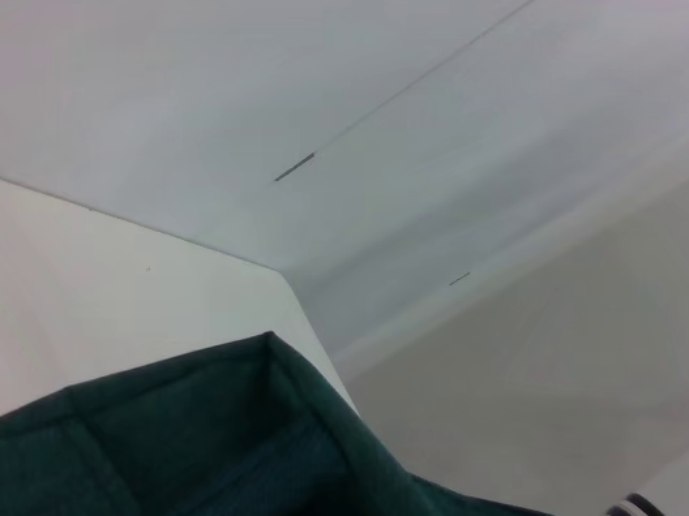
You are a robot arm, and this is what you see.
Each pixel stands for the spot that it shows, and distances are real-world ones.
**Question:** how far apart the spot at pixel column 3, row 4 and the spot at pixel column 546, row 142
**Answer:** Approximately 68.8cm

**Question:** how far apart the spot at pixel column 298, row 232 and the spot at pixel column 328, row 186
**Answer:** Approximately 9.1cm

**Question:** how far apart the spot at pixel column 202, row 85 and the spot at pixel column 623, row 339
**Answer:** Approximately 121.2cm

